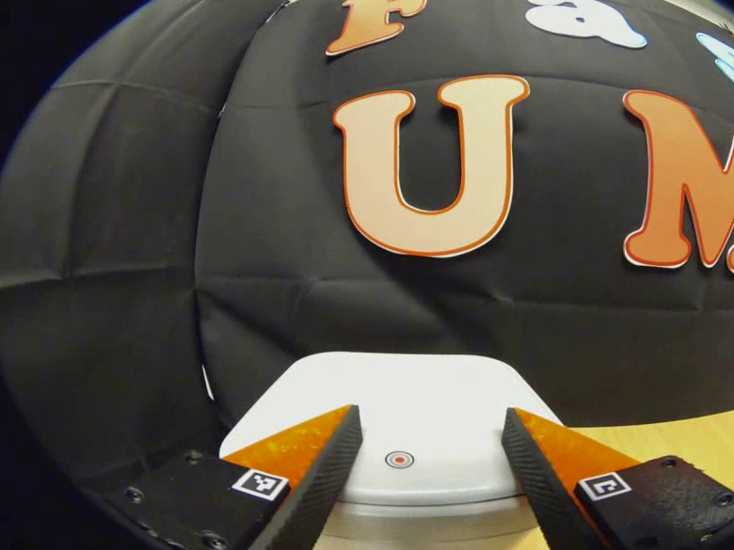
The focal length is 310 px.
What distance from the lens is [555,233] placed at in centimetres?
36.8

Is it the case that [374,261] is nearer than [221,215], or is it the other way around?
[374,261]

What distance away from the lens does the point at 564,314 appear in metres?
0.386

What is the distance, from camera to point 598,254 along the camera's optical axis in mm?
341

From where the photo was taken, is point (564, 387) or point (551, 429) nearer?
point (551, 429)

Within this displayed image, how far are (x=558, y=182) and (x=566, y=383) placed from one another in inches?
15.35

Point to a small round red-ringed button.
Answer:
(399, 459)

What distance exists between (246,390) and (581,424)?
744mm

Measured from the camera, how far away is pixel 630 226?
30.4 cm

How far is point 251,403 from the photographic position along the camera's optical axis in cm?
63.0

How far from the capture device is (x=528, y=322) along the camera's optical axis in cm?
41.8

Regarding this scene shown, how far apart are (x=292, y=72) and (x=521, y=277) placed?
70.6 cm

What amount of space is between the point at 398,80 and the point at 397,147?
0.534 ft

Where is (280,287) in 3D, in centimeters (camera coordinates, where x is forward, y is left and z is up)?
(58.9, 17.4, -2.7)

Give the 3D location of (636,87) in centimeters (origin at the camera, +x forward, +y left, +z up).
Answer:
(23.7, -40.0, 35.8)

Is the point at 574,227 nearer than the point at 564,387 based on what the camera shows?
Yes

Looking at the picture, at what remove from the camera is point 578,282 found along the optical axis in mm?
365

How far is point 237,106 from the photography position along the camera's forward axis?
0.563 metres

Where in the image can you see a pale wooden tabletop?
[705, 453]
